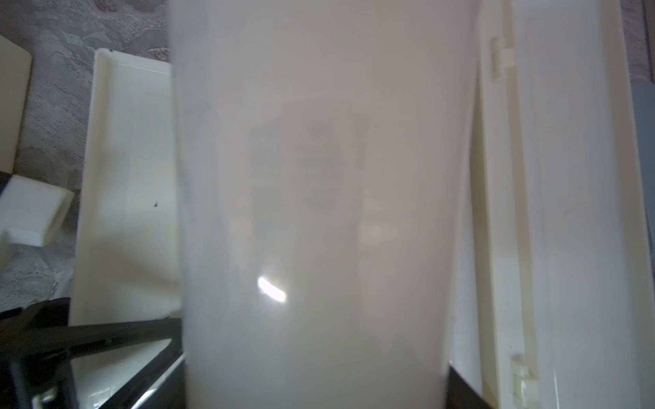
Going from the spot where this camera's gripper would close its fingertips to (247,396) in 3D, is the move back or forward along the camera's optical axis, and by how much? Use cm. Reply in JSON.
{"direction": "back", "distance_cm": 3.4}

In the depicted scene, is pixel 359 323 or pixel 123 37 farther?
pixel 123 37

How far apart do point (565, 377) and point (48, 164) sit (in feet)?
1.624

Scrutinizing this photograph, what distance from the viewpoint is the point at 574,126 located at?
0.146m

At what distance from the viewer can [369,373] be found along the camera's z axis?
0.223ft

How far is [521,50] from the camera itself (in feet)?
0.496

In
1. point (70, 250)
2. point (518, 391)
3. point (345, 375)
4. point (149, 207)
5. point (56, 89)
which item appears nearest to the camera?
point (345, 375)

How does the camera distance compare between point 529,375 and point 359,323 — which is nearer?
point 359,323

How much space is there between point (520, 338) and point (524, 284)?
31 mm

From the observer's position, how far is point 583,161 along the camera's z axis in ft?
0.471

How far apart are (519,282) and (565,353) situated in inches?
1.88

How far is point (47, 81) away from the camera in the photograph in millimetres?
277

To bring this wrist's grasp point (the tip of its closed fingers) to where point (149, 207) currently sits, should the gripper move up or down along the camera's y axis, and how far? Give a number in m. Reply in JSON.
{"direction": "up", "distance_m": 0.046}

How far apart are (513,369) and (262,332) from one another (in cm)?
15.7

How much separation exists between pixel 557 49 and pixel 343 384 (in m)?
0.225

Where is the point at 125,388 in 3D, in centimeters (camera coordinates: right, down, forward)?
(-10.5, 9.7, 12.7)

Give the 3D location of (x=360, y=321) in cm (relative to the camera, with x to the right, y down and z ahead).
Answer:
(1.8, 4.5, 9.1)

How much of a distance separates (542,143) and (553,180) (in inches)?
0.88

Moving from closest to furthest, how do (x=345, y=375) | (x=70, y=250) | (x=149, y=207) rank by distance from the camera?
(x=345, y=375), (x=149, y=207), (x=70, y=250)

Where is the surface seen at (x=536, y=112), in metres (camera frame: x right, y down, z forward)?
(0.143, -0.054, 0.147)

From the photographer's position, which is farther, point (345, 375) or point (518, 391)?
point (518, 391)

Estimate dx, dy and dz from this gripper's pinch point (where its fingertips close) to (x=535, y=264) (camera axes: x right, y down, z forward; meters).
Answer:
(0.134, -0.015, 0.045)

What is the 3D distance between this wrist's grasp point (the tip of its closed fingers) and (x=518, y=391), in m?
0.139

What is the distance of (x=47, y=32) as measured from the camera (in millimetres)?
284

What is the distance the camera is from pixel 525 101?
0.487 feet

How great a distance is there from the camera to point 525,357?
138 millimetres

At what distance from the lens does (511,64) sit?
0.494ft
